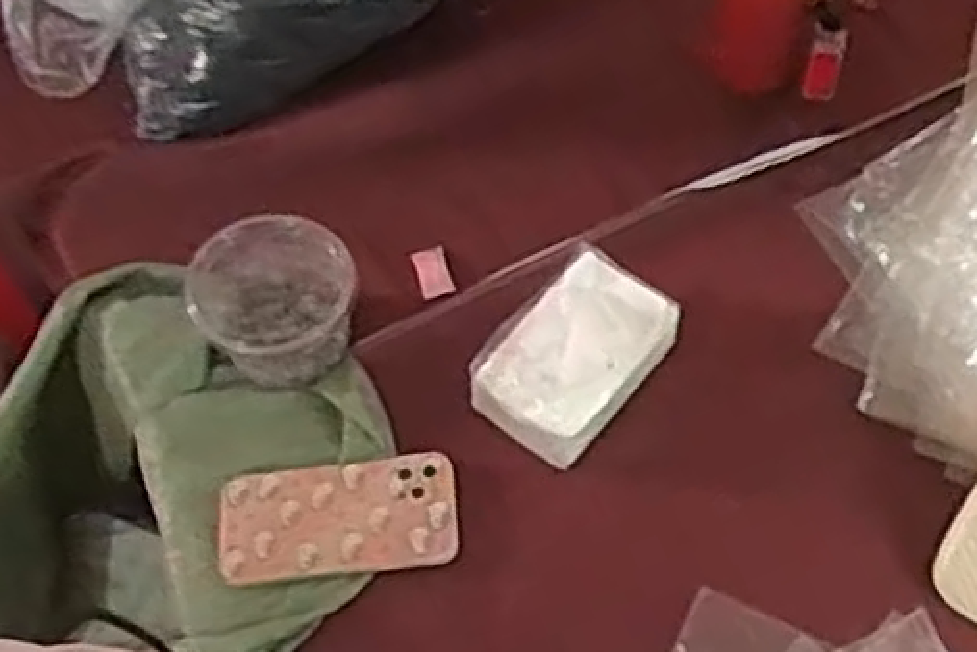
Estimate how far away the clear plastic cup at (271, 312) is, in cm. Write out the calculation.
Endpoints: (183, 294), (357, 294)
Real span ≈ 12.5 cm
Span in pixels = 357 - 183 = 174 px
Focal length ≈ 1170 px
Depth = focal length × real span / span in pixels = 1170 × 12.5 / 174 = 84.1 cm
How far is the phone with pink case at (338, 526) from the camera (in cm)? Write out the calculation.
Endpoints: (217, 534), (457, 506)
Real span ≈ 16.7 cm
Span in pixels = √((457 - 217)² + (534 - 506)²) = 242 px
Depth = focal length × real span / span in pixels = 1170 × 16.7 / 242 = 80.7 cm
